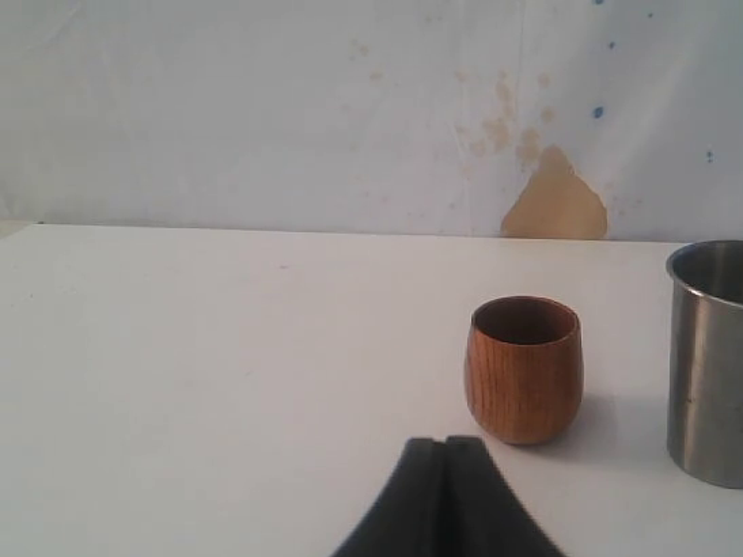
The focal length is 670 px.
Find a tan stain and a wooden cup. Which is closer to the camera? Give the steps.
Tan stain: pixel (557, 207), depth: about 71.4 cm
Wooden cup: pixel (523, 360), depth: about 37.7 cm
Compare the depths: 37.7 < 71.4
Closer: wooden cup
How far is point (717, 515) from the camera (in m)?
0.36
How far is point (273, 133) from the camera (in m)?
0.72
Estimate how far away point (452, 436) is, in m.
0.43
